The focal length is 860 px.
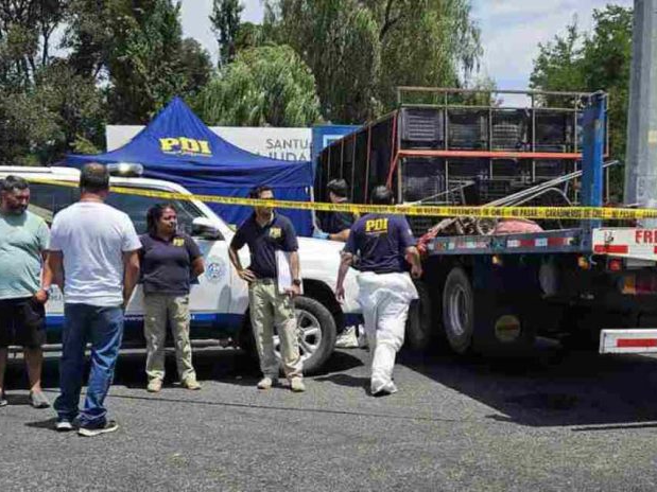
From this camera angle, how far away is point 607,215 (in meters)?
5.94

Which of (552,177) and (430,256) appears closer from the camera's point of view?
(430,256)

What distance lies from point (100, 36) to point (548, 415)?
37.5m

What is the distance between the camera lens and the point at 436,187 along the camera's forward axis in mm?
10633

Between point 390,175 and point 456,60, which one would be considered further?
point 456,60

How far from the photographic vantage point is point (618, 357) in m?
9.17

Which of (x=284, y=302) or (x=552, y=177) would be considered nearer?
(x=284, y=302)

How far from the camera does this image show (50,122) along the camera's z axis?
32888 millimetres

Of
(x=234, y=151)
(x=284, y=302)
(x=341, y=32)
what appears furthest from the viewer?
(x=341, y=32)

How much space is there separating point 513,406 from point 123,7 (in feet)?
99.9

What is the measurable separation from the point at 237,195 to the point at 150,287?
6.72 meters

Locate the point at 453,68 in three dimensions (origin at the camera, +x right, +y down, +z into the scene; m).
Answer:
(3.83, -5.44, 26.36)

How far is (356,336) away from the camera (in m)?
9.78

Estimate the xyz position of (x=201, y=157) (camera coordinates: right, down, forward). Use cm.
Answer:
(-204, -142, 1371)

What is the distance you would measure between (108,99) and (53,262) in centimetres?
3172

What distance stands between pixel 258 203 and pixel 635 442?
344cm

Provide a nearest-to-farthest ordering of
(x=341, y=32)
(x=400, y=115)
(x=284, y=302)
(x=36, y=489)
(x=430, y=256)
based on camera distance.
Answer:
(x=36, y=489) → (x=284, y=302) → (x=430, y=256) → (x=400, y=115) → (x=341, y=32)

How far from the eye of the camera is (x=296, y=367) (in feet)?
23.8

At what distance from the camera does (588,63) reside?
39642mm

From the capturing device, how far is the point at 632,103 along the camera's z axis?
8488 millimetres

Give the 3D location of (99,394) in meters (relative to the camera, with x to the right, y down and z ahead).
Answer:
(-1.50, 0.97, 5.59)

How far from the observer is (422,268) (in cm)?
899

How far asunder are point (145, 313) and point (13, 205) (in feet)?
4.86
